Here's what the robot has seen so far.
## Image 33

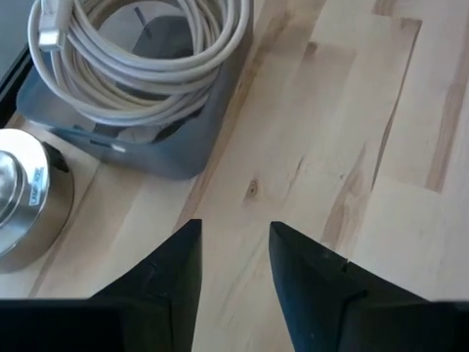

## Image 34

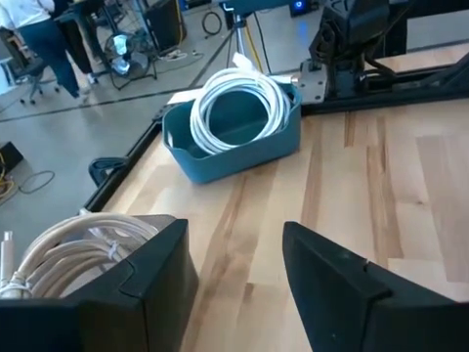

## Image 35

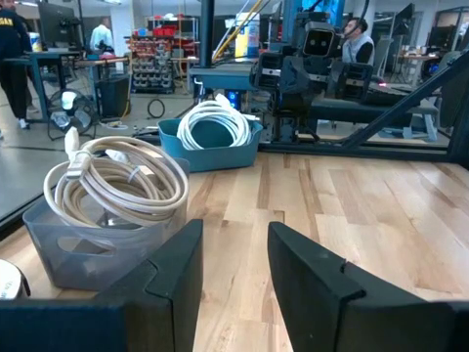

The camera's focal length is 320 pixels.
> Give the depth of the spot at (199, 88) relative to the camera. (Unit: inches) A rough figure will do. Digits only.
45
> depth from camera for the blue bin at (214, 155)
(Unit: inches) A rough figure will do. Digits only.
24
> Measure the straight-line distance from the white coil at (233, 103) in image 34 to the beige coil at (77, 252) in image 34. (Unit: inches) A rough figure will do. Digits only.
13
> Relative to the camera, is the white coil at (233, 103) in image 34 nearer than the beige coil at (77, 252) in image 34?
no
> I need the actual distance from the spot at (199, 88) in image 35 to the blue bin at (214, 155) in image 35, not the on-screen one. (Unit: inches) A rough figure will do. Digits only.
25
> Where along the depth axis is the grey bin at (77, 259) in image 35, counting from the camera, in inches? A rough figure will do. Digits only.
12
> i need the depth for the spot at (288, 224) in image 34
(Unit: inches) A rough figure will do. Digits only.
4
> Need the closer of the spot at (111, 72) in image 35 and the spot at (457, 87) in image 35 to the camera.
spot at (457, 87) in image 35
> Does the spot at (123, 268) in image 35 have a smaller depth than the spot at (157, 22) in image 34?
yes
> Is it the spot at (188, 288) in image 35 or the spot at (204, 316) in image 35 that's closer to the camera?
spot at (188, 288) in image 35
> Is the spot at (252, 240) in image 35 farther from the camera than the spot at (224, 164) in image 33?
yes
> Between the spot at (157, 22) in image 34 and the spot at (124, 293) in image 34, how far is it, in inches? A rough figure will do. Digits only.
168
